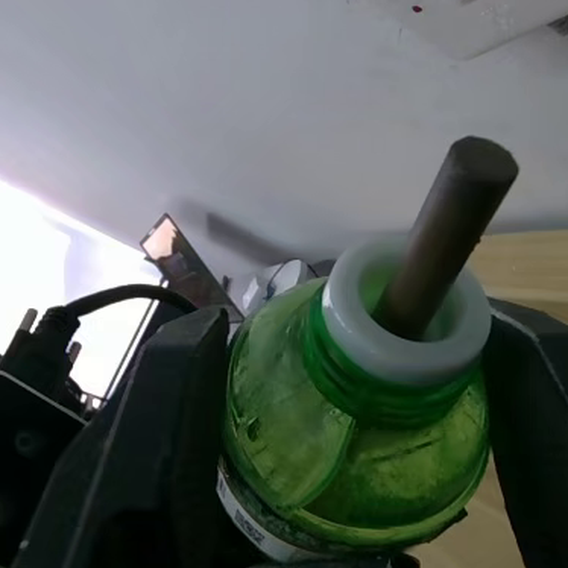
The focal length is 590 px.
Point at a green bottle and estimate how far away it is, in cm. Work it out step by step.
Pixel: (356, 442)
Edges: (352, 551), (356, 249)
Apparent size = sqrt((356 - 352)**2 + (551 - 249)**2) = 302 px
True size ~ 4.1 cm
Depth = focal length * true size / apparent size = 590 * 4.1 / 302 = 8.0 cm
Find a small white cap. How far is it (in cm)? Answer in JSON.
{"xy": [457, 331], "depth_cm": 7.7}
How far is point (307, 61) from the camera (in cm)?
36.6
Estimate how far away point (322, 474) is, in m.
0.08
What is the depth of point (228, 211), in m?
0.83
